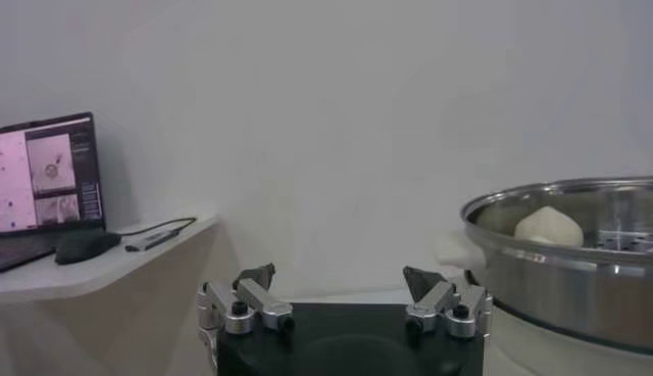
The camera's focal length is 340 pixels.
### Out of the shiny round steel steamer at (571, 261) and the spot at pixel (565, 16), which one is the farther away?
A. the spot at pixel (565, 16) B. the shiny round steel steamer at (571, 261)
A.

### Which is farther out, the spot at pixel (555, 200) or the spot at pixel (544, 19)?
A. the spot at pixel (555, 200) B. the spot at pixel (544, 19)
B.

### Depth comparison between the spot at pixel (51, 162) and the spot at pixel (588, 26): which is farther?
A. the spot at pixel (51, 162) B. the spot at pixel (588, 26)
A.

### Please report the distance between the lens and the spot at pixel (442, 227).
A. 68 centimetres B. 233 centimetres C. 126 centimetres
A.

### At what distance from the camera does the spot at pixel (190, 225) appear?
A. 128 centimetres B. 31 centimetres C. 63 centimetres D. 259 centimetres
C.

